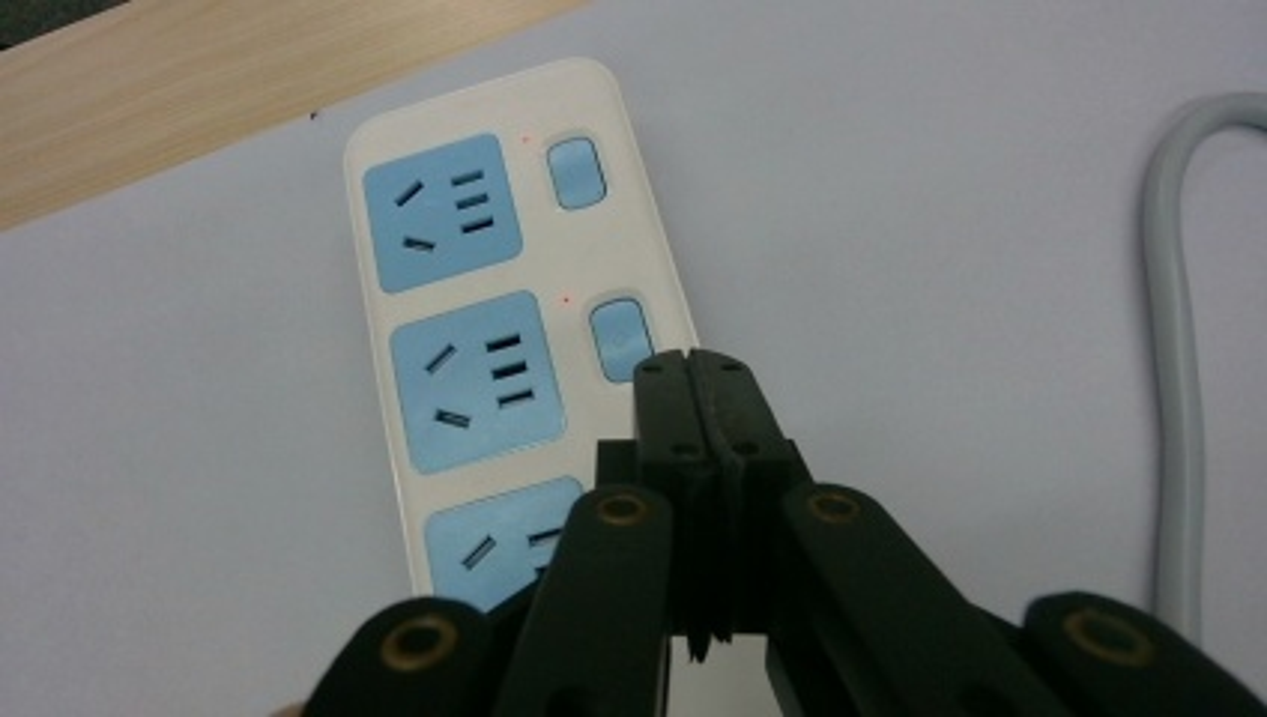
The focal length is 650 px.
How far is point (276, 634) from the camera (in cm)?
15.8
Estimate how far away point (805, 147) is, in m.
0.18
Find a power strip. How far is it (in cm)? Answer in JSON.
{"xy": [524, 300], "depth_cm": 14.2}
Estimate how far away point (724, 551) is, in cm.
7.9
